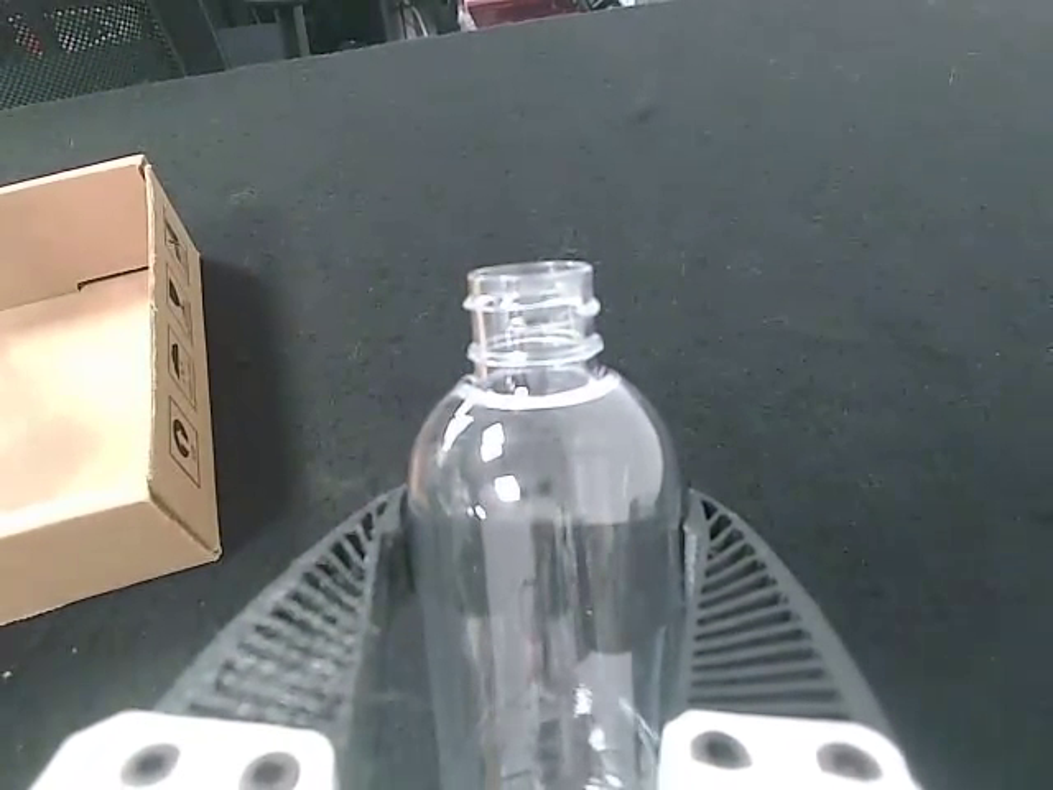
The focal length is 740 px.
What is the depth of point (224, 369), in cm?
28.4
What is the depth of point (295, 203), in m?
0.328
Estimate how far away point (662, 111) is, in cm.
34.0
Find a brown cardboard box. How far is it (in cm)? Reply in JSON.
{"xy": [107, 476], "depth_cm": 26.2}
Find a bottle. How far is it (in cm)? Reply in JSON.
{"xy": [547, 497], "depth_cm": 10.5}
